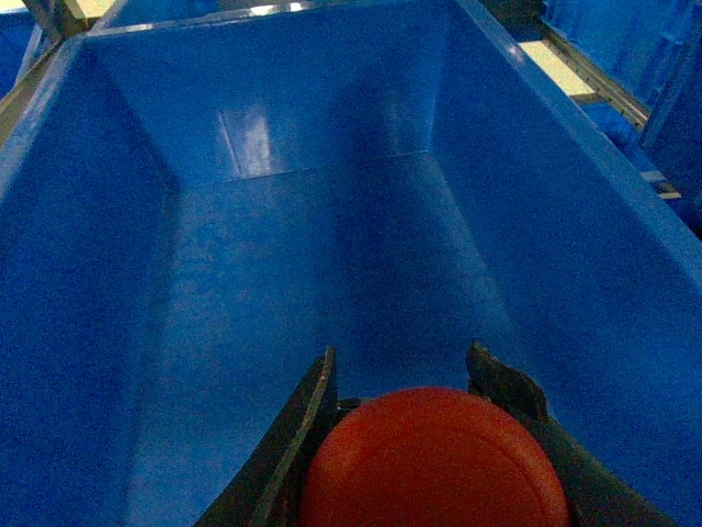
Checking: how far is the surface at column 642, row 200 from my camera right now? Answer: roughly 21.3 centimeters
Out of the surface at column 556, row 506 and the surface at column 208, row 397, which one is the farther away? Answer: the surface at column 208, row 397
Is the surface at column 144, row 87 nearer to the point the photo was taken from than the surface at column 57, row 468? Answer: no
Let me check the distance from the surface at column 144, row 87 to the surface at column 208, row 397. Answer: roughly 29.4 centimeters
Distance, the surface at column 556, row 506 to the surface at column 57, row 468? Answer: roughly 28.5 centimeters
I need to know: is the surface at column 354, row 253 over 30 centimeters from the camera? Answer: yes
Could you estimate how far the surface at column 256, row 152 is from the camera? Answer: roughly 48.4 centimeters
